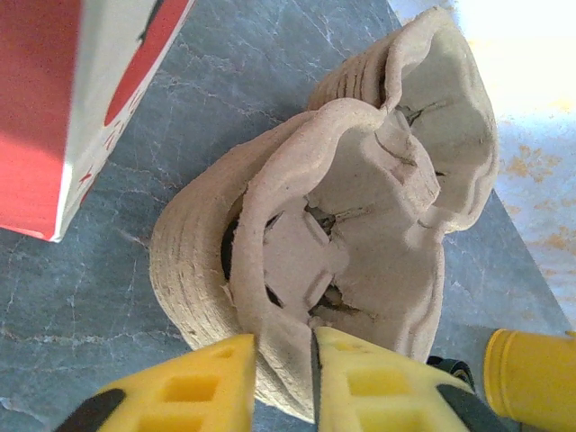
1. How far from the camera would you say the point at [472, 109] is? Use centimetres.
20.5 centimetres
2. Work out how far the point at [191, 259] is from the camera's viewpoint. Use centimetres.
11.6 centimetres
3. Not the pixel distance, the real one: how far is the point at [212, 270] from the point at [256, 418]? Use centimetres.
13.6 centimetres
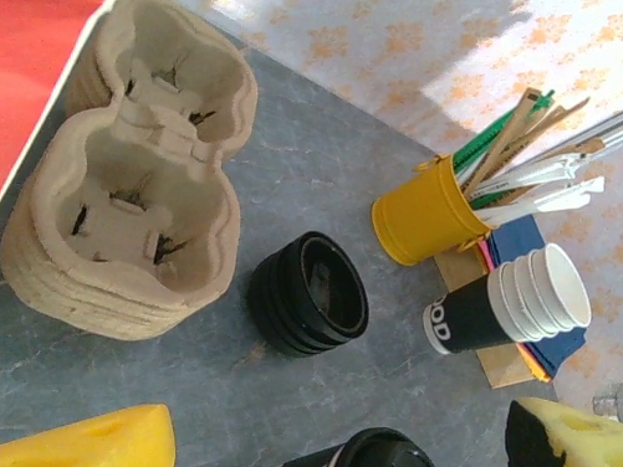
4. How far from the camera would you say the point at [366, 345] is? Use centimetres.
47.6 centimetres
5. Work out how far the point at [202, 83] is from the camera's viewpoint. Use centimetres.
36.5 centimetres
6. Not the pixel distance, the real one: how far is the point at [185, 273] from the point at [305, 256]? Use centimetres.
12.1 centimetres
